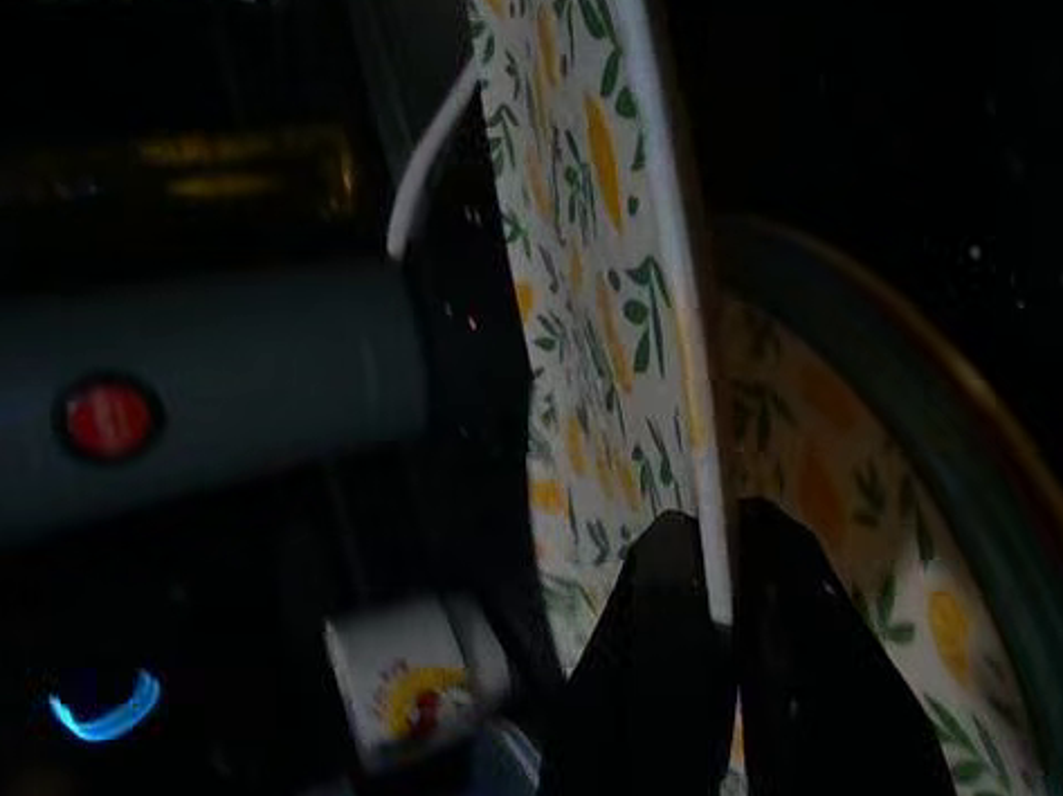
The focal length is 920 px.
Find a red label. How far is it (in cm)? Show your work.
Location: (108, 414)
Endpoints: (110, 383), (110, 459)
Apparent span = 459 − 383 = 76 px
Real span ≈ 3.6 cm
Depth = focal length × real span / apparent span = 920 × 3.6 / 76 = 43.6 cm
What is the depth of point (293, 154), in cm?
56.9
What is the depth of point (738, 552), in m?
0.09
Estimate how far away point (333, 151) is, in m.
0.58
